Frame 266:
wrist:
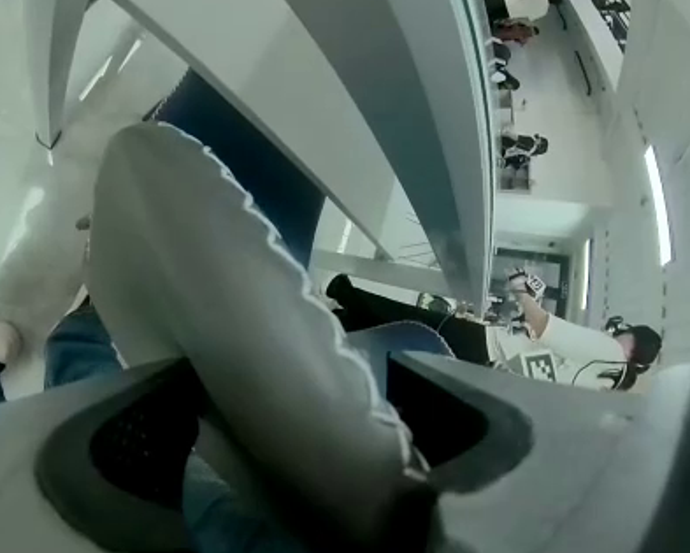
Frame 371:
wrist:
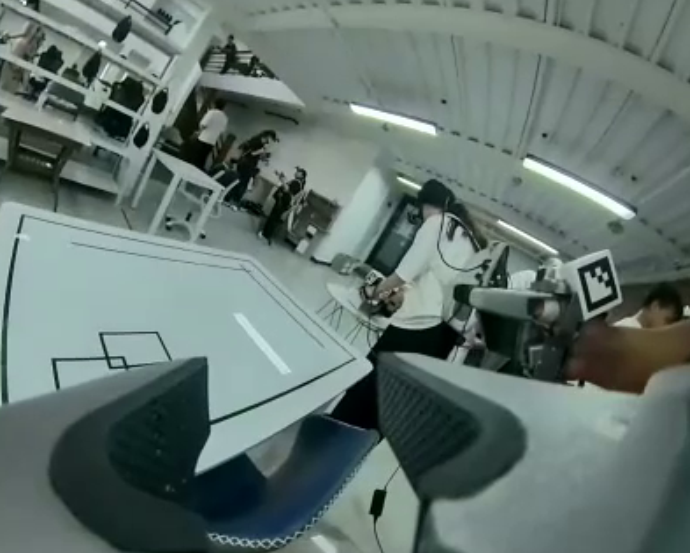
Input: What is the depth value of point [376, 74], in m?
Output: 2.601 metres
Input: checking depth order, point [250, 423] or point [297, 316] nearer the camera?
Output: Point [250, 423]
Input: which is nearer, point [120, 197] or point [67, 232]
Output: Point [67, 232]
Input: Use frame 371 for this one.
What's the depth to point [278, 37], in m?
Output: 2.410 metres
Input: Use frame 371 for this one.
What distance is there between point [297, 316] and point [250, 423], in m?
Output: 0.432 metres
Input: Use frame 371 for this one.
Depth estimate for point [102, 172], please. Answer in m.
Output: 2.109 metres
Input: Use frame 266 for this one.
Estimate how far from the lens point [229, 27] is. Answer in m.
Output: 0.166 metres
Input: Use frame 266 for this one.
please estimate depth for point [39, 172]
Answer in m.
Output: 0.327 metres
